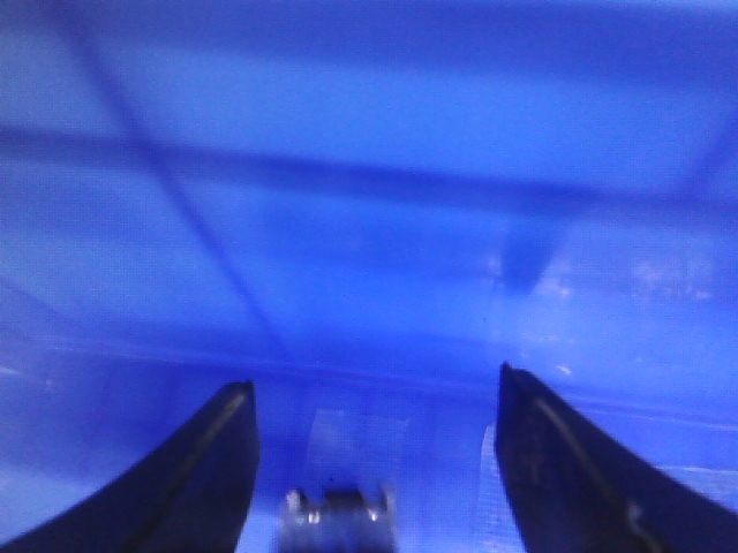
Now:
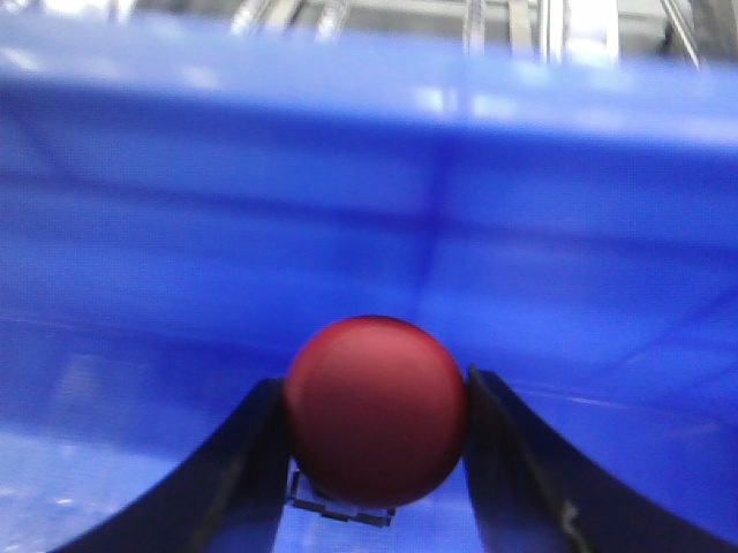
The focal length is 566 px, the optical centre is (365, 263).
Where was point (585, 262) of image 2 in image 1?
out of view
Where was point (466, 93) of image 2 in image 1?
out of view
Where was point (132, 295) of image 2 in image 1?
[455, 343]
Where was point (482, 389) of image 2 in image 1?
on the gripper
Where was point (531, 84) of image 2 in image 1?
out of view
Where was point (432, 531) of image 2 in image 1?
out of view
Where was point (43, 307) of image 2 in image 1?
[296, 354]
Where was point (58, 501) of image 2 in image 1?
out of view
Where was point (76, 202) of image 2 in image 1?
[581, 229]
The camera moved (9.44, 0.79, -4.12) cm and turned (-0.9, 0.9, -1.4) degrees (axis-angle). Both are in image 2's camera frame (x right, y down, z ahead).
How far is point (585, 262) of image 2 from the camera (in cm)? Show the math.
Match in image 1: out of view, so can't triangulate
Depth: about 12.0 cm
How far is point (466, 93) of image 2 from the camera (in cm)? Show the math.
Match in image 1: out of view, so can't triangulate
Depth: about 8.8 cm
